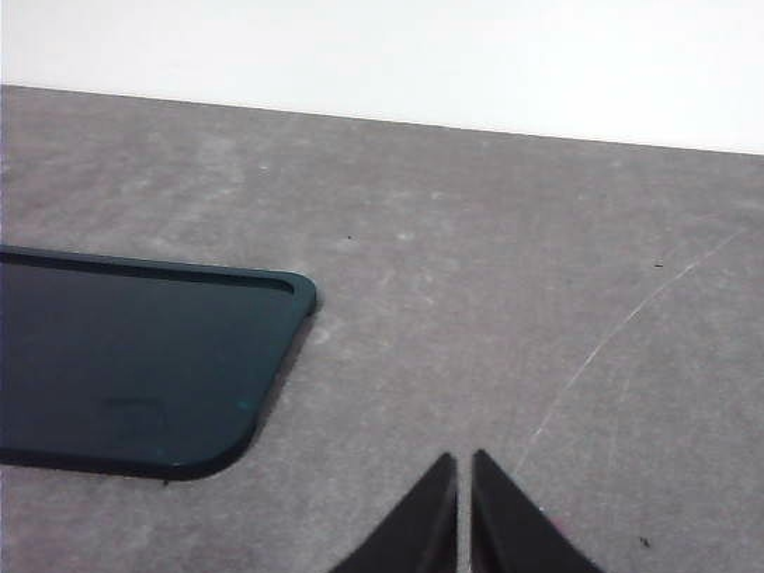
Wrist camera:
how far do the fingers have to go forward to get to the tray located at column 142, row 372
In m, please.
approximately 0.176 m

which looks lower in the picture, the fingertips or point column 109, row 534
point column 109, row 534

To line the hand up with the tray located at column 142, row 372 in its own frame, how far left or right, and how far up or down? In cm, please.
15.5 cm to the left, then 6.3 cm down

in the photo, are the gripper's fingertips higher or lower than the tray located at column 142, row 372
lower

